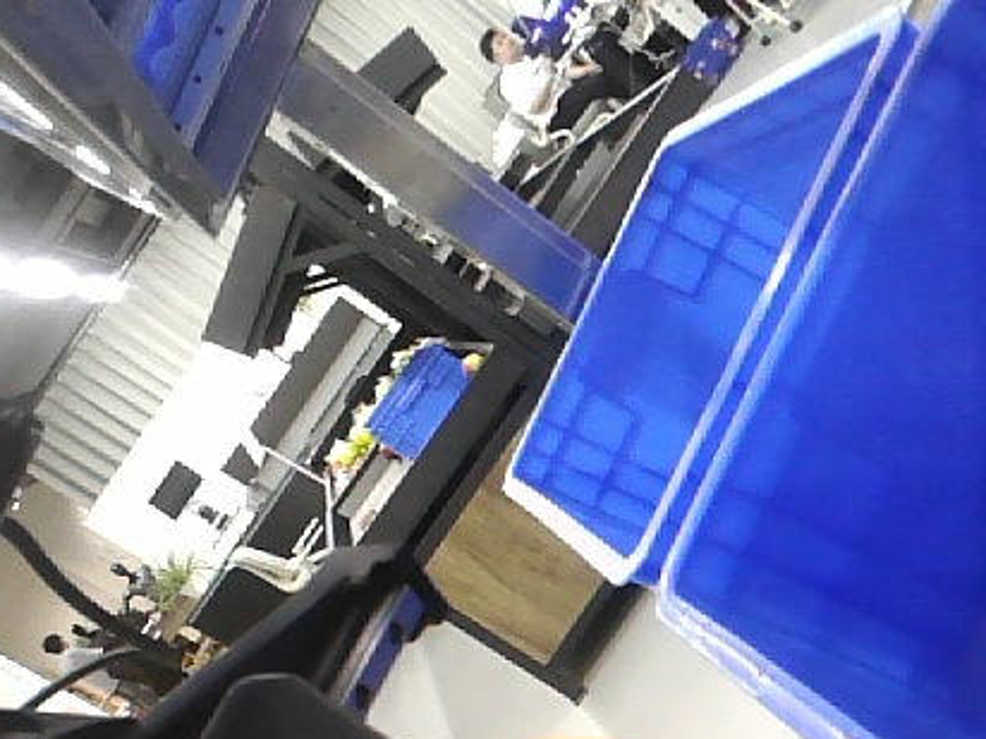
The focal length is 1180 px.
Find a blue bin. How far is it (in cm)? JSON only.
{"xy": [743, 190], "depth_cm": 95.5}
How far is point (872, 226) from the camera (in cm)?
54.7
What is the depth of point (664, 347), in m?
0.986
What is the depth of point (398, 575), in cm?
22.2
